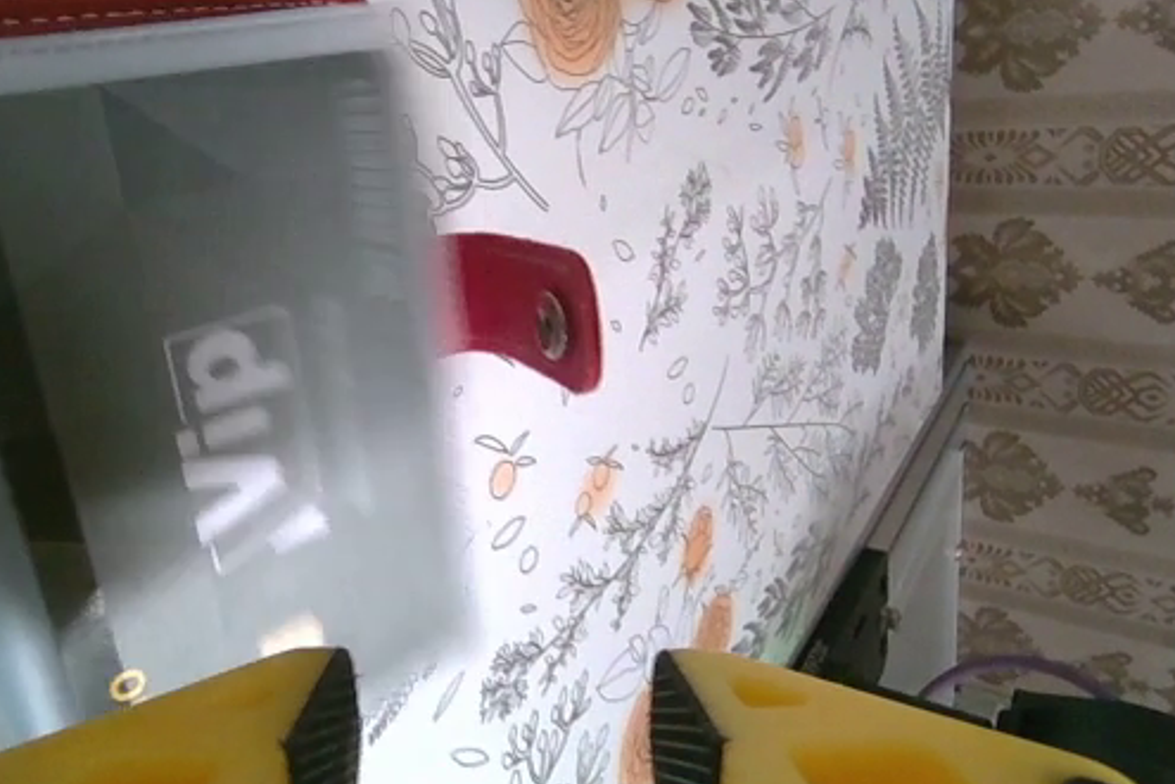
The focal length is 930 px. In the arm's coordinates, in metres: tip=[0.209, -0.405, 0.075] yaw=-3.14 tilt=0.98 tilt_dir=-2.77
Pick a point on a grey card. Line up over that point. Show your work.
Grey card: at (200, 376)
Spot straight below the gripper: (230, 590)
Gap right in the image ≈ -0.003 m
Gap up in the image ≈ 0.028 m
Image right, in the arm's axes = (cos(yaw), sin(yaw)) = (cos(-3.14), sin(-3.14)) = (-1.000, -0.002)
Image up, in the arm's axes = (-sin(yaw), cos(yaw)) = (0.002, -1.000)
Move = gap right * image right + gap up * image up = -0.003 * (-1.000, -0.002) + 0.028 * (0.002, -1.000) = (0.003, -0.028) m
New position = tip + move = (0.209, -0.405) + (0.003, -0.028) = (0.212, -0.433) m
Distance to move = sqrt(0.003^2 + (-0.028)^2) = 0.028 m
Lined up to begin with (within 0.02 m)? 0.028 >= 0.02, so no
